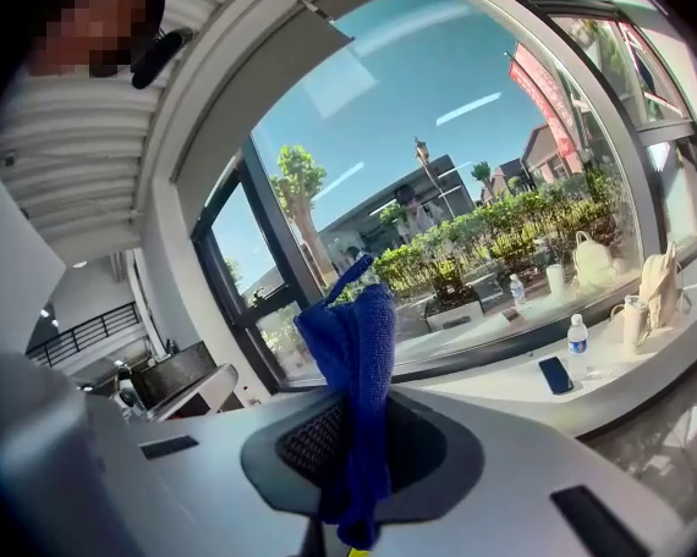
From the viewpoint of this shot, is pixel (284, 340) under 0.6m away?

No

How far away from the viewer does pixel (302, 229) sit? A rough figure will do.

1.02m

